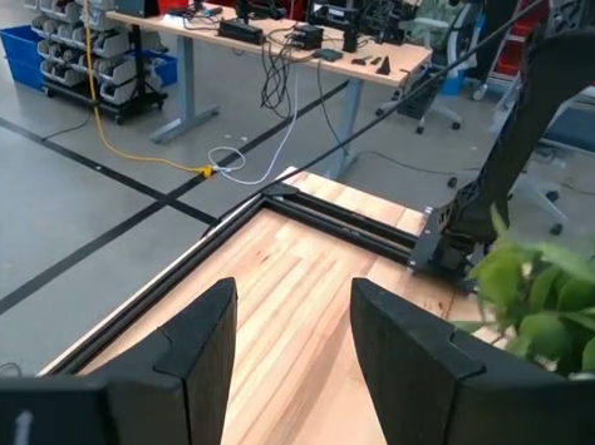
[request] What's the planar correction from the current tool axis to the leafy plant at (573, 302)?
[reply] 5.5 in to the right / 1.7 in down
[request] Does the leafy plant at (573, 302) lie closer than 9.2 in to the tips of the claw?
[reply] Yes
